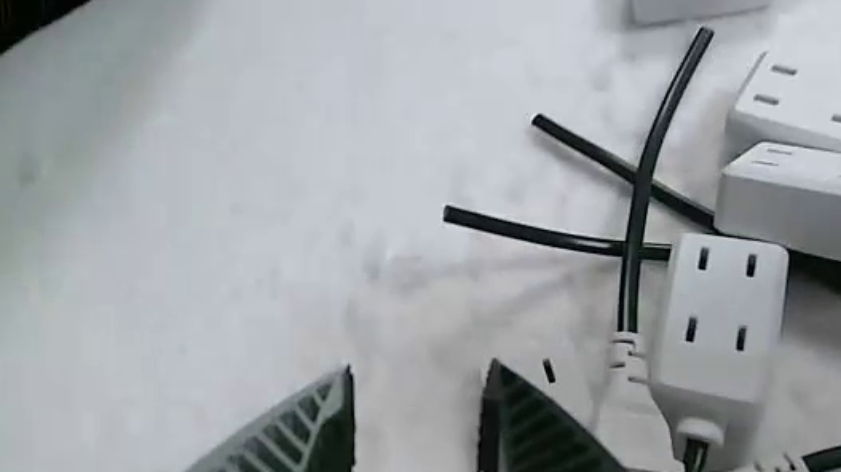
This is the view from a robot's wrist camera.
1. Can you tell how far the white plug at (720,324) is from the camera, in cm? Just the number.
17.2
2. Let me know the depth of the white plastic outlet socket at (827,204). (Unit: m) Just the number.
0.170
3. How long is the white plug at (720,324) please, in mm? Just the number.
49
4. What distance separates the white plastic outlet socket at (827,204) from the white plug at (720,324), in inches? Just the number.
1.5
